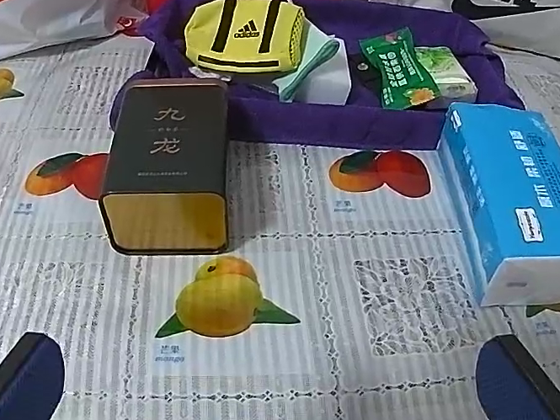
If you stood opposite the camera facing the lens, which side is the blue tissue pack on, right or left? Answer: Left
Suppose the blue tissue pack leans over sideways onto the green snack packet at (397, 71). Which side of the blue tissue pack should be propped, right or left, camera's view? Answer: Left
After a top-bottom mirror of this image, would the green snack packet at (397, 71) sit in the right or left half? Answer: Right
